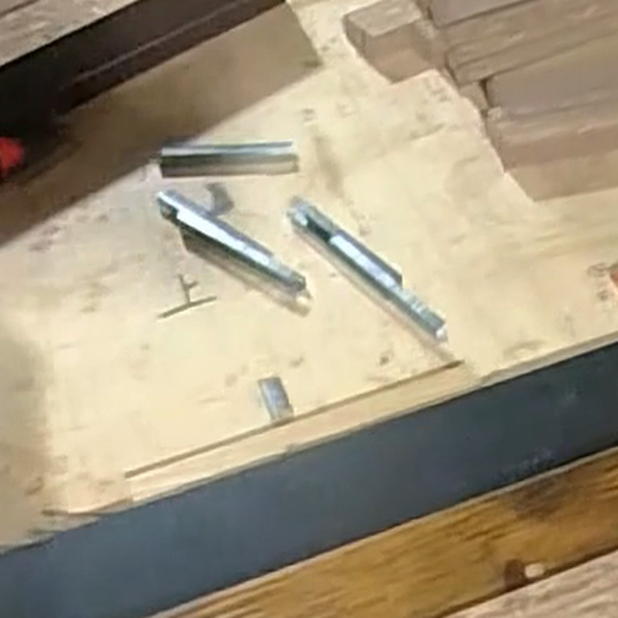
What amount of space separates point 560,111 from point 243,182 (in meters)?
0.209

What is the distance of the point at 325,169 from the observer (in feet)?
2.209

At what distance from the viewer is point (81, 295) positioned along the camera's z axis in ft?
2.007

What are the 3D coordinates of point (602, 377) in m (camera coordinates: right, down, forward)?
(0.148, 0.033, 0.539)

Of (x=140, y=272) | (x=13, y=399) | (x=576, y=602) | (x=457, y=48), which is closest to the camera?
(x=576, y=602)

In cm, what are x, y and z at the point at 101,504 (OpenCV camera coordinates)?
(-10.0, 9.3, 51.9)

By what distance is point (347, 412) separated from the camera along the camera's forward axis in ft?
1.780

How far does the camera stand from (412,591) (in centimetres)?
45.1

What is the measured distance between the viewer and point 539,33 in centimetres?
72.2

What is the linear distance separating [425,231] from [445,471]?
0.183 meters

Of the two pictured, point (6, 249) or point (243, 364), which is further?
point (6, 249)

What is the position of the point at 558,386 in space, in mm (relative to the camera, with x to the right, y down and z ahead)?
(124, 38, 537)

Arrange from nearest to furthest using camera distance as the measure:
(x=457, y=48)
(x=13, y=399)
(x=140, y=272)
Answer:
(x=13, y=399)
(x=140, y=272)
(x=457, y=48)

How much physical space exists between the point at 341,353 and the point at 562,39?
1.003 feet

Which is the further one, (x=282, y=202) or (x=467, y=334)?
(x=282, y=202)

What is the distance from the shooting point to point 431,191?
65.8 cm

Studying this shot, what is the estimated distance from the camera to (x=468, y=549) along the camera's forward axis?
463 millimetres

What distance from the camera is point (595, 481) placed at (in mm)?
481

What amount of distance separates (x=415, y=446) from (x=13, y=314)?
0.247 metres

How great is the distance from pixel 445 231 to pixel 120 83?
265 millimetres

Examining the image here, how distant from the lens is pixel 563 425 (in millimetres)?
516

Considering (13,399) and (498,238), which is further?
(498,238)

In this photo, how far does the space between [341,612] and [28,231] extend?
0.324 metres
